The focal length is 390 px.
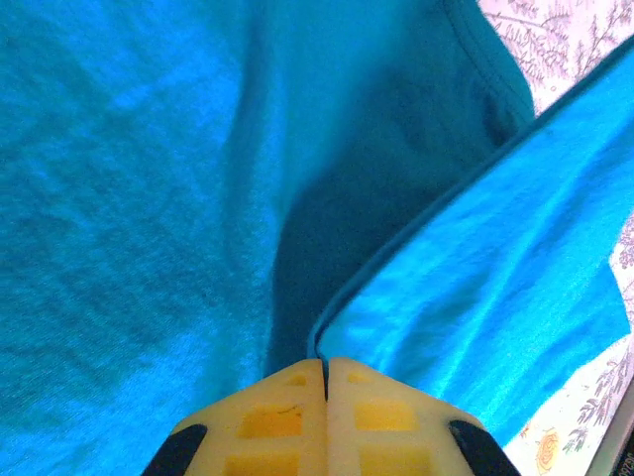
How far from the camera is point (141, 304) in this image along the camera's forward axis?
104 millimetres

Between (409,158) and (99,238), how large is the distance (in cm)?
11.3

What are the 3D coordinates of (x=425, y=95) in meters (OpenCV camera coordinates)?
(0.043, -0.059, 0.159)

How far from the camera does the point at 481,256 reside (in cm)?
13.3

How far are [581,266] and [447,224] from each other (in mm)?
96

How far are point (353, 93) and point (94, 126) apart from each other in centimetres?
8.5

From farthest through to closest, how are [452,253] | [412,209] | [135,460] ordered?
1. [412,209]
2. [452,253]
3. [135,460]

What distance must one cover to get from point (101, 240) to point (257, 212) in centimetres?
4.4

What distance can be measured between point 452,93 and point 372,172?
0.058 meters

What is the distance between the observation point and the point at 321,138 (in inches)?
5.24

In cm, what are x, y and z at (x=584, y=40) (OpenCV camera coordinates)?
(16.2, -12.1, 23.3)

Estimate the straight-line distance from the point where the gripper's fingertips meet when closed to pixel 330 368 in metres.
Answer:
0.011

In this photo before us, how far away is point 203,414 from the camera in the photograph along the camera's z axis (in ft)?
0.221

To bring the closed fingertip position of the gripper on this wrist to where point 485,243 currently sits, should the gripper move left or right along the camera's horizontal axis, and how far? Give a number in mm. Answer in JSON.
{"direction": "right", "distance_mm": 55}

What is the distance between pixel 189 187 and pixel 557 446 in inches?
10.61

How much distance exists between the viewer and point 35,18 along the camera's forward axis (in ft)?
0.292

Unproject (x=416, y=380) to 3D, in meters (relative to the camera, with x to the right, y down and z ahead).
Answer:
(0.035, 0.051, 0.138)

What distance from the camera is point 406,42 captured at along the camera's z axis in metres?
0.152

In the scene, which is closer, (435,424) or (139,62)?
(435,424)

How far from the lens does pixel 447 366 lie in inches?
5.67

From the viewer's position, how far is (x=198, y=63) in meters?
0.109

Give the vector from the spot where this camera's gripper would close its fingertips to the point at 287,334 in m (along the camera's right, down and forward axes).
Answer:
(-0.013, -0.002, 0.036)

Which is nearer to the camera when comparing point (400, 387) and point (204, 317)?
point (400, 387)

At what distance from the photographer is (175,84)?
0.106 metres

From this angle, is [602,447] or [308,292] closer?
[308,292]

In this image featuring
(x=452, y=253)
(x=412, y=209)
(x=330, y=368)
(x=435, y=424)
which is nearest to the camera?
(x=435, y=424)

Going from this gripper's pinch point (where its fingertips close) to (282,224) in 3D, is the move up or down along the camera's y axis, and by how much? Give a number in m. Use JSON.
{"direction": "up", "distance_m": 0.039}
